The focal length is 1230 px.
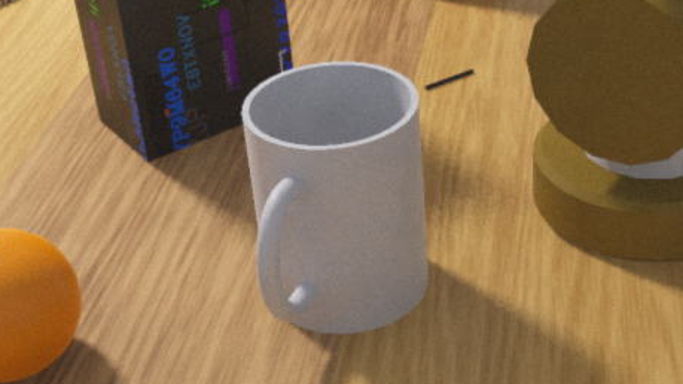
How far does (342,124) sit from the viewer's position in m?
0.60

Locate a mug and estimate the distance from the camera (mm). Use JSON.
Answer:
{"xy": [338, 195], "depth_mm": 534}

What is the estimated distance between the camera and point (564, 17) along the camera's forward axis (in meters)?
0.56

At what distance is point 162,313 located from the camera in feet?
1.97

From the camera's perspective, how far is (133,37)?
67.8 centimetres

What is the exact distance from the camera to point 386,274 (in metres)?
0.56

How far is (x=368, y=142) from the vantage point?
0.52 metres
